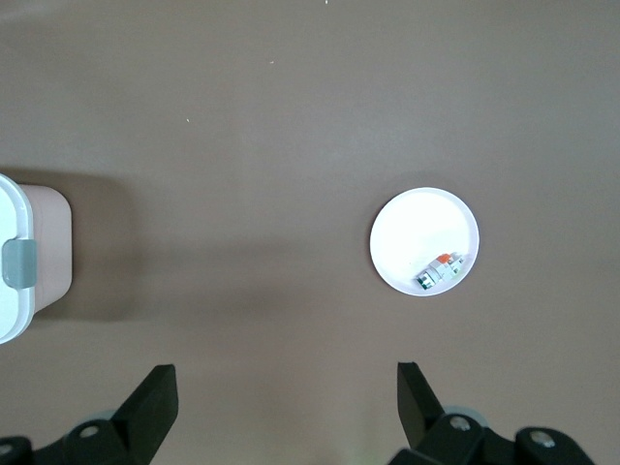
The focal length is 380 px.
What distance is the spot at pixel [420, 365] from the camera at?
67.2 cm

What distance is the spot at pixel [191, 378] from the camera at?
67.0 cm

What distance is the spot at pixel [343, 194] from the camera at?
63.5 cm

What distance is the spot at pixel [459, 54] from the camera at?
60.9 cm

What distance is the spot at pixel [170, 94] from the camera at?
61.2 cm

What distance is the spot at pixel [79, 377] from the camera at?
66.8 cm

